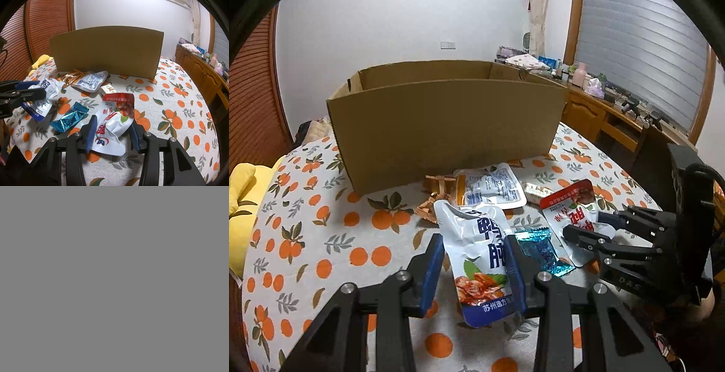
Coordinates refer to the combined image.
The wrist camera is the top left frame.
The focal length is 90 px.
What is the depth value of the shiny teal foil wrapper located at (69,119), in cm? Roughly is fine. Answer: The camera is 11 centimeters from the shiny teal foil wrapper located at (69,119).
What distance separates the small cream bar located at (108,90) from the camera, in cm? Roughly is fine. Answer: Roughly 16 centimeters.
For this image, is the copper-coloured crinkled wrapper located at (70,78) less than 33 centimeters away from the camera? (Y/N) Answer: Y
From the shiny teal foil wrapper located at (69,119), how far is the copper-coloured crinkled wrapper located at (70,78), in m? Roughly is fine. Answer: It's about 0.12 meters.
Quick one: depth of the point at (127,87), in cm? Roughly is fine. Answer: About 18 centimeters from the camera.
